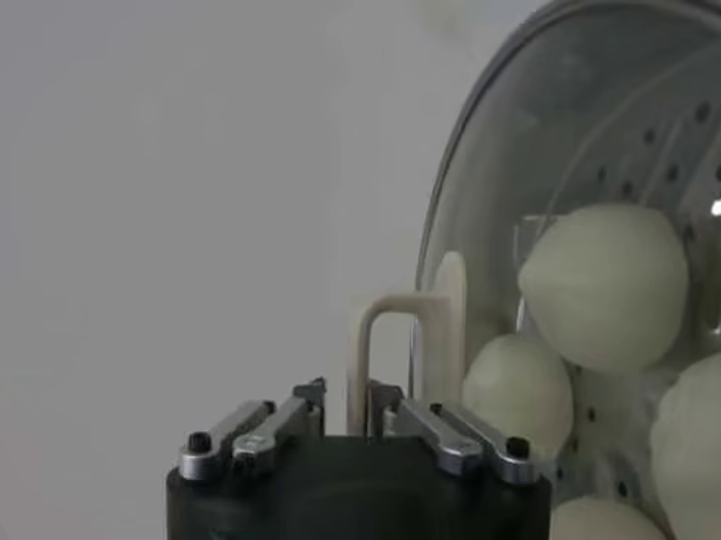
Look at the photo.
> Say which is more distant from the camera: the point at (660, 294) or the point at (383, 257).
point at (383, 257)
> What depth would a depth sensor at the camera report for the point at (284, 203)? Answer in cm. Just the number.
49.0
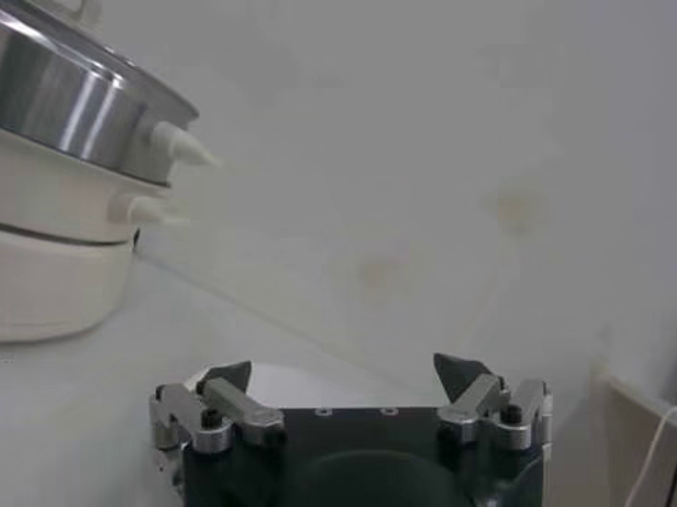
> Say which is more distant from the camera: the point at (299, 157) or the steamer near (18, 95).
point at (299, 157)
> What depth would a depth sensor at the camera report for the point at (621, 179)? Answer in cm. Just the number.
69.3
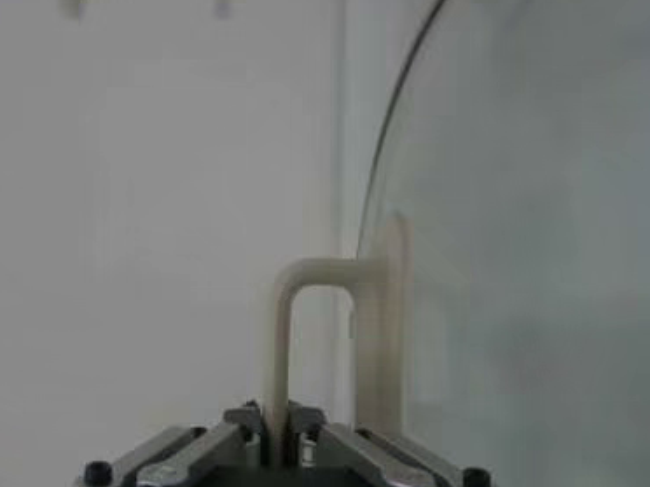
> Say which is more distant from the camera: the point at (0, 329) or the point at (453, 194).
point at (0, 329)
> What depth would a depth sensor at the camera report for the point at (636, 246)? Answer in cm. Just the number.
19.9
